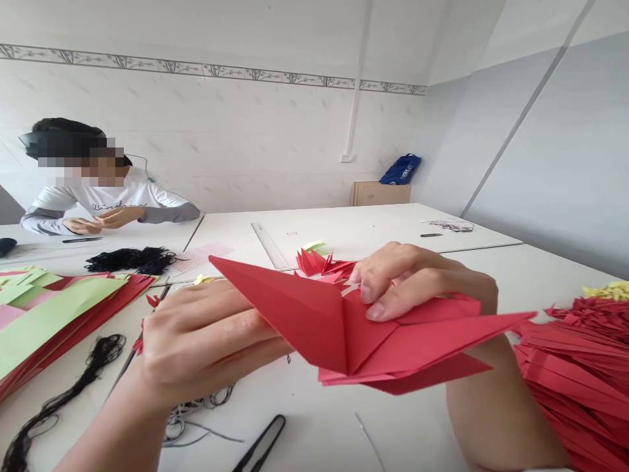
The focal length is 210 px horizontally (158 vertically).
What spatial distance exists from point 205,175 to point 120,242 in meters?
1.375

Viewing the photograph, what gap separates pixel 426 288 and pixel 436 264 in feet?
0.098

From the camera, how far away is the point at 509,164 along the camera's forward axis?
1.267 m

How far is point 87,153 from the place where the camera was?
0.680 meters

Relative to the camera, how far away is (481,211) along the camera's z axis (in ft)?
4.967

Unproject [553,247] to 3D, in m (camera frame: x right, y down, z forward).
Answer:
(1.348, 0.089, 1.205)

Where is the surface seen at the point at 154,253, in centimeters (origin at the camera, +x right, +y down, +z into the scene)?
(-46.7, 6.9, 59.3)

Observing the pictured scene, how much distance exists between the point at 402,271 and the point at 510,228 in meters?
1.775

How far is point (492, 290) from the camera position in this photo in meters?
0.128

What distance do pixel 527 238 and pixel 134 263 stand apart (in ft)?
6.493

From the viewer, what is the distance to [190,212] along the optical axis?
3.007 ft

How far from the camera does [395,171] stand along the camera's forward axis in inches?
84.35

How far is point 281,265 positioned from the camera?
1.989 ft

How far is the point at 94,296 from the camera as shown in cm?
40.7

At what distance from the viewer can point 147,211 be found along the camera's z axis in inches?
29.33

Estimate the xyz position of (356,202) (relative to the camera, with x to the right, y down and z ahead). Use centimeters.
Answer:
(45.3, -48.7, 227.2)

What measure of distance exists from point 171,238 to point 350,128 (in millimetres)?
1831
